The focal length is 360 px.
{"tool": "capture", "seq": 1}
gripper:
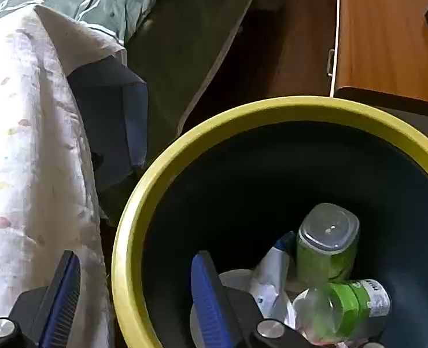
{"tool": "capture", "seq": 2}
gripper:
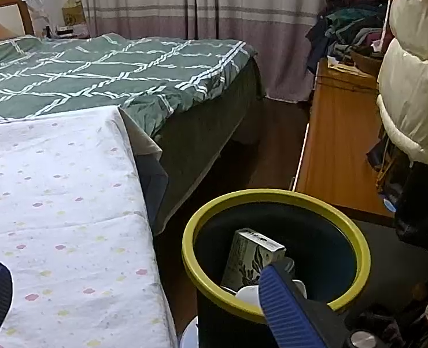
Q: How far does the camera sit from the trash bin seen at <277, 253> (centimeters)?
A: 47.1 centimeters.
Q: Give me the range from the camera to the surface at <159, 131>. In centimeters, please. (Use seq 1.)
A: 89.2 centimeters.
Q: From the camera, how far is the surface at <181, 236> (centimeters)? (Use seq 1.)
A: 26.0 centimeters.
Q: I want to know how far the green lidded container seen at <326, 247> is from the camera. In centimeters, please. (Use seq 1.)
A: 28.5 centimeters.
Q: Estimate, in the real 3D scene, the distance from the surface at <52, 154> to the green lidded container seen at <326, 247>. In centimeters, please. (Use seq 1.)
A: 23.2 centimeters.
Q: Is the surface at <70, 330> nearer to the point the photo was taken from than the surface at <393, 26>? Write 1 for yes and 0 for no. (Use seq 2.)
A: 1
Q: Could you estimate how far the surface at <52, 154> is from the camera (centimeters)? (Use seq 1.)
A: 24.5 centimeters.
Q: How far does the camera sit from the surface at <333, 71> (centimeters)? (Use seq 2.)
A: 171.6 centimeters.
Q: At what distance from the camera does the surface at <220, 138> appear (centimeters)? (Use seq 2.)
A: 168.4 centimeters.
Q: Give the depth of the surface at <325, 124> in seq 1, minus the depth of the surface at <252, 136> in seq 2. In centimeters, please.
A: -220.2 centimeters.
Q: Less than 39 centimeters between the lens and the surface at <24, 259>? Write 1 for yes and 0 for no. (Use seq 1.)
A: 1
